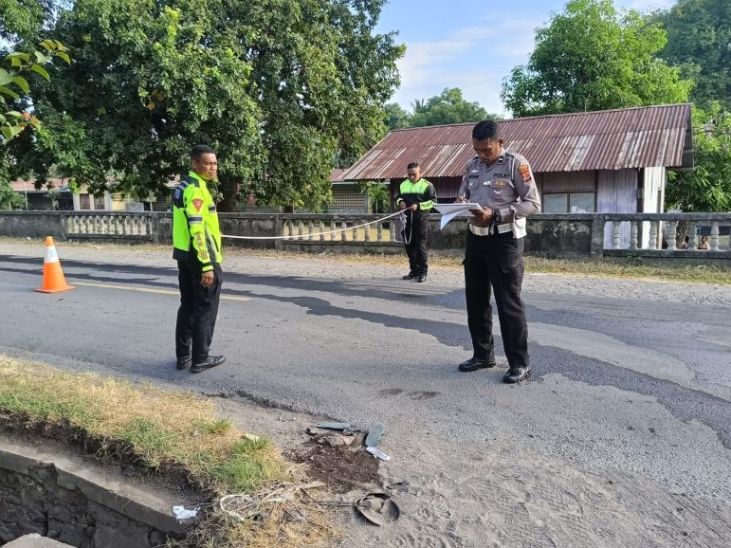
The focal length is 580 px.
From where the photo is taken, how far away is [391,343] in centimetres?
581

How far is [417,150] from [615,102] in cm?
1218

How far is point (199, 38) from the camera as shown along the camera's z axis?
644 inches

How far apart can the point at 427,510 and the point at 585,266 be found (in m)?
8.73

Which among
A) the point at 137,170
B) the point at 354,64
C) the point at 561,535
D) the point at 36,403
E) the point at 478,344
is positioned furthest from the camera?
the point at 354,64

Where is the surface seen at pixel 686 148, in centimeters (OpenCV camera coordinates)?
(948, -371, 1728)

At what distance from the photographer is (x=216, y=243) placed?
4.80m

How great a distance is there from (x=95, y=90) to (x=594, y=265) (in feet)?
49.4

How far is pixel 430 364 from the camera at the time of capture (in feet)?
16.7

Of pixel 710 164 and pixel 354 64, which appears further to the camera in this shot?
pixel 354 64

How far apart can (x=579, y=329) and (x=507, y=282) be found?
88.5 inches

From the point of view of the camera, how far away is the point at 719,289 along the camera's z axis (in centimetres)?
851

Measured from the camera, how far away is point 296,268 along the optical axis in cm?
1157

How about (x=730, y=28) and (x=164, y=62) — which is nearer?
(x=164, y=62)

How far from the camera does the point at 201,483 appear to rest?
3005 millimetres

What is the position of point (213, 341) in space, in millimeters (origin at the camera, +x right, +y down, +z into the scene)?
(-1580, 705, 5971)

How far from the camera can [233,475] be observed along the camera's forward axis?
2952 mm

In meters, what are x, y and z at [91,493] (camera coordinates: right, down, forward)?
(-1.57, 1.25, 3.26)

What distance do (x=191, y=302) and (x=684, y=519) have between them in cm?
382

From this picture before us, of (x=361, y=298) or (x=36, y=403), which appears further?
(x=361, y=298)

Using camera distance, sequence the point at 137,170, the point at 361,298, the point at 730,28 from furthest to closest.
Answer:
the point at 730,28 → the point at 137,170 → the point at 361,298

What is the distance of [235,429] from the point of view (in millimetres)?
3623

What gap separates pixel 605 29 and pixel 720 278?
71.6ft
